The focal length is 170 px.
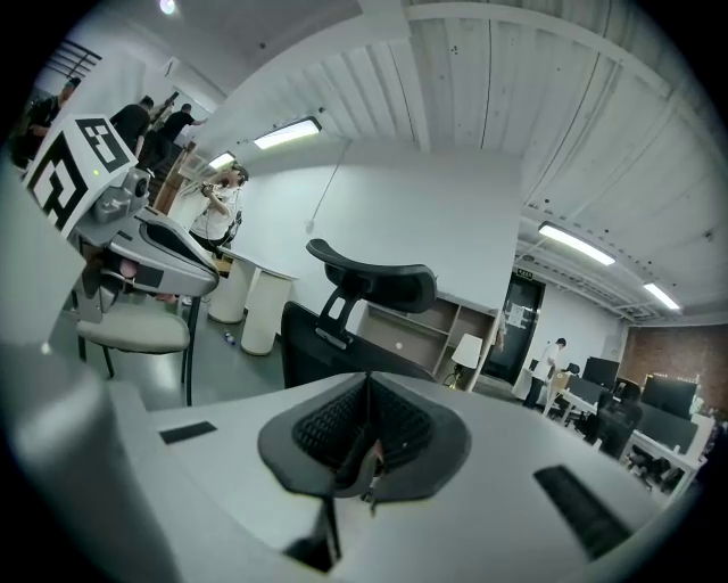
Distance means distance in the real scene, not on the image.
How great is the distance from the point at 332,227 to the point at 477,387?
3.897 m

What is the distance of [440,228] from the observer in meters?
1.294

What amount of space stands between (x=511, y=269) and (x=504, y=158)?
117.3 cm

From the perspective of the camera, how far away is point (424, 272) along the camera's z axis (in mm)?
312

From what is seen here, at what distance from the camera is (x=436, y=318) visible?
1.149 meters

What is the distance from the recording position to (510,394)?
9.011ft

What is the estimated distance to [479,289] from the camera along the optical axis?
112.8 cm

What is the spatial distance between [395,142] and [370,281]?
2.085 meters

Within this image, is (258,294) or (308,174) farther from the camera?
(308,174)

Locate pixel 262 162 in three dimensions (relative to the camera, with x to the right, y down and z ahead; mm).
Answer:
(-1999, -2439, 2534)

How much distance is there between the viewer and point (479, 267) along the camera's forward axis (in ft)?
3.780

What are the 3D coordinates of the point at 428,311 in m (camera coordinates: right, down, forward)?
(0.433, 0.151, 1.173)

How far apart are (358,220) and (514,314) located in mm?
4084

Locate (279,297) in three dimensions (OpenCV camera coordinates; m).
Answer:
(-0.749, 0.066, 1.375)

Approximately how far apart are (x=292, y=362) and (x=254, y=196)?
3.027 meters

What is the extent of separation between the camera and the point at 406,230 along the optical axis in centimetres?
139.0

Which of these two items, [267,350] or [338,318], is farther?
[267,350]

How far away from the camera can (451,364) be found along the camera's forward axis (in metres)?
1.046

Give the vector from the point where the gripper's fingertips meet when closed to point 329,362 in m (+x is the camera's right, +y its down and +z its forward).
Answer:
(-0.092, 0.137, 0.319)

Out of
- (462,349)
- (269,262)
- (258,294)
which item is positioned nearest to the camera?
(462,349)

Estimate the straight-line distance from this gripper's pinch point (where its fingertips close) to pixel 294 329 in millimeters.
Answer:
448

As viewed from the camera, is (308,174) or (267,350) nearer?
(267,350)

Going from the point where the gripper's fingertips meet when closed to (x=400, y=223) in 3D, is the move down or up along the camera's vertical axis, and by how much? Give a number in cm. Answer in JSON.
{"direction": "up", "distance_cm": 62.7}

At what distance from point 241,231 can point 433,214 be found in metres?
2.703

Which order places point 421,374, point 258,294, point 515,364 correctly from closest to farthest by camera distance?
point 421,374 < point 258,294 < point 515,364

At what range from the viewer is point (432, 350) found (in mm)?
1148

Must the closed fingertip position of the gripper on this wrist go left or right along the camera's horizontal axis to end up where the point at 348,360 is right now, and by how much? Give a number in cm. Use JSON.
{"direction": "left", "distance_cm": 3.7}
